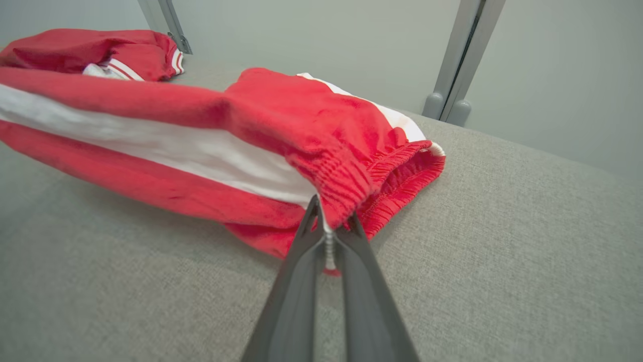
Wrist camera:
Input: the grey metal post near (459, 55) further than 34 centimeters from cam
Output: Yes
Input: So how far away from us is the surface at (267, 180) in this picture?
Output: Roughly 12.0 centimeters
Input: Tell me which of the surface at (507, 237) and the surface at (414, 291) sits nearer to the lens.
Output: The surface at (414, 291)
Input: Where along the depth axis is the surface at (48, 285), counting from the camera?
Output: Roughly 17.8 centimeters
